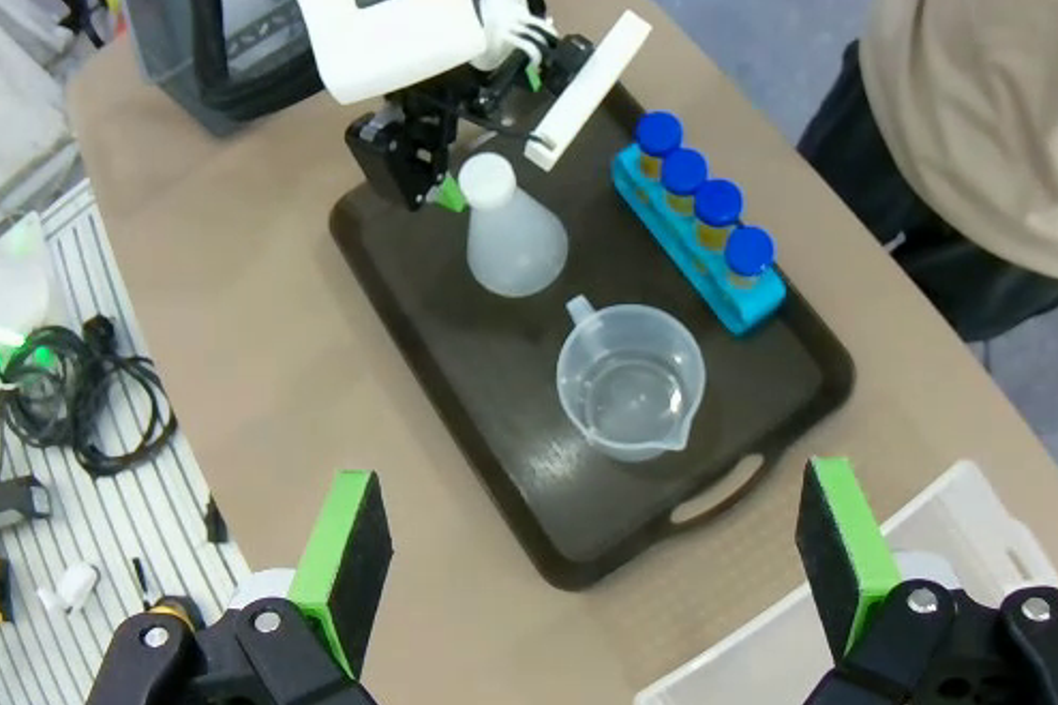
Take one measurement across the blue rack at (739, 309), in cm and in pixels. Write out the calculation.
True size: about 17.7 cm
Opposite edges: (614, 161), (769, 316)
Size in the image = sqrt((769 - 614)^2 + (316 - 161)^2) = 219 px
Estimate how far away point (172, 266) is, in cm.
69.0
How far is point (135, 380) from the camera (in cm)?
78.6
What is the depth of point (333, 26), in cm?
28.6
